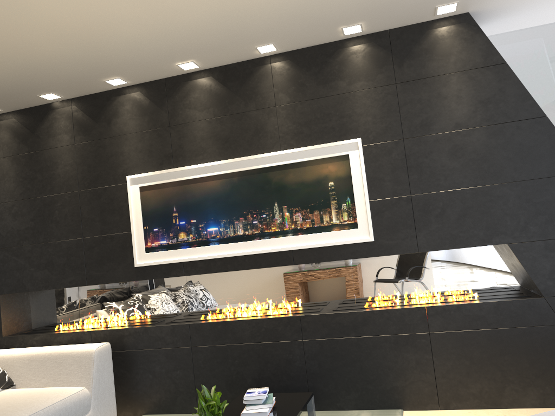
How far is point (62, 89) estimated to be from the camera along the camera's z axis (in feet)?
13.8

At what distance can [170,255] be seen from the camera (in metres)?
4.12

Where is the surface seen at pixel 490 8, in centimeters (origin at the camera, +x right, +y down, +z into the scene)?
(158, -148, 357)

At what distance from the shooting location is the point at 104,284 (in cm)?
471

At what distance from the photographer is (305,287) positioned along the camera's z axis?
165 inches

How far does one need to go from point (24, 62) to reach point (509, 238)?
12.4 ft

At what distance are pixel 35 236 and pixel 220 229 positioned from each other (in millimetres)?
1856

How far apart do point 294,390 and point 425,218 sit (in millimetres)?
1703

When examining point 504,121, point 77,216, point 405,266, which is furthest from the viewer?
point 77,216

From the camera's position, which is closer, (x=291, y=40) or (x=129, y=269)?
(x=291, y=40)

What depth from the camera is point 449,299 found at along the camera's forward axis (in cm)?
372

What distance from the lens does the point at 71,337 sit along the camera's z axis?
4.36 metres

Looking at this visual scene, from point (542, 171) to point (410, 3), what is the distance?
151 cm

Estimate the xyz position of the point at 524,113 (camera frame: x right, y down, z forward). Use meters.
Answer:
(1.78, -0.68, 3.46)

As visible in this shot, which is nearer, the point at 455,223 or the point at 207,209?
the point at 455,223

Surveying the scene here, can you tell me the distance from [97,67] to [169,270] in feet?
5.77

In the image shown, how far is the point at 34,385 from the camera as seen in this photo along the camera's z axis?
3904mm

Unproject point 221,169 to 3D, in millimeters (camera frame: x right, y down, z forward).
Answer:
(-466, -325, 4030)

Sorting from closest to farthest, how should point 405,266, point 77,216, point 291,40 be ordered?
point 291,40 → point 405,266 → point 77,216

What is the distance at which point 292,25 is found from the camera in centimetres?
348

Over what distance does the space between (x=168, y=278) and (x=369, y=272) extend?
73.6 inches

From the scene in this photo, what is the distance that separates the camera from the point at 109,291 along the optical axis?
4701mm

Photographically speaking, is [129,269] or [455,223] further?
[129,269]
